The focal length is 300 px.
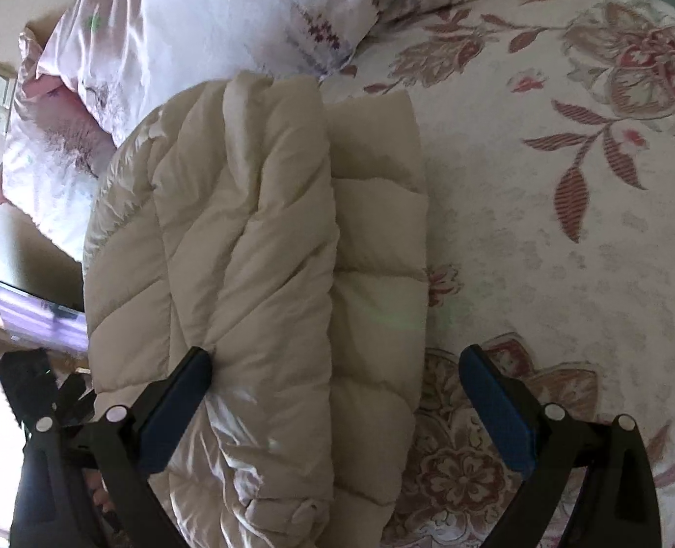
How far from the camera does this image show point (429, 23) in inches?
7.31

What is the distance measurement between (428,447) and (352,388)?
5.1cm

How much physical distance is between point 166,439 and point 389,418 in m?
0.074

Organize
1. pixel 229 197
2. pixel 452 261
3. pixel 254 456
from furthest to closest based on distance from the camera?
pixel 452 261, pixel 229 197, pixel 254 456

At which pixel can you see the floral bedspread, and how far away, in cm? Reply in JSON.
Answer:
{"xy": [582, 251], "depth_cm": 9.5}

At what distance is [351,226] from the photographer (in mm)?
114

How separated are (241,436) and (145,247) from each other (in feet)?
0.323

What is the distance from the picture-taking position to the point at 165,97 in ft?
0.749

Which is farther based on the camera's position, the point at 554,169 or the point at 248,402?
the point at 554,169

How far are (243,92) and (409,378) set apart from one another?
0.393 ft

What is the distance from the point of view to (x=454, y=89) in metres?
0.157

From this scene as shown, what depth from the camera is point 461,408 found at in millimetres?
110

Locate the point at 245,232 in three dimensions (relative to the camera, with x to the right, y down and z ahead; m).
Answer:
(-0.030, -0.014, 0.096)

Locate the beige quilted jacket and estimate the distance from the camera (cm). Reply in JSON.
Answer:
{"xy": [258, 251], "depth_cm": 9.2}

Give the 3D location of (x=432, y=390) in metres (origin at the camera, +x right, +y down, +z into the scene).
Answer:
(0.042, 0.051, 0.121)

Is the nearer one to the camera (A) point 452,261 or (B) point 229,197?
(B) point 229,197

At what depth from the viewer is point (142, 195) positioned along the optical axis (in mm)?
122

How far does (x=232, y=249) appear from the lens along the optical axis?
0.098m

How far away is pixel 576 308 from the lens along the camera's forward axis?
0.092 metres
